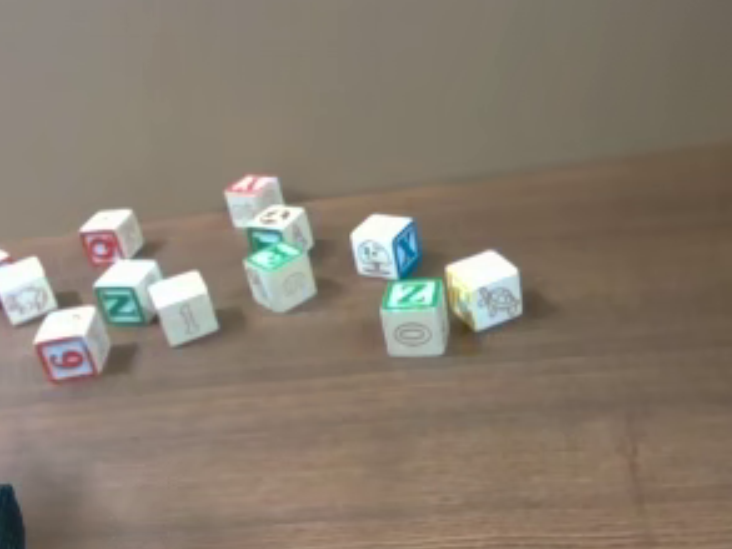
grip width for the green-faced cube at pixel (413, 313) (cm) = 3.4
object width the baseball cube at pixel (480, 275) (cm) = 3.8
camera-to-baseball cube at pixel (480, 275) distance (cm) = 44.1
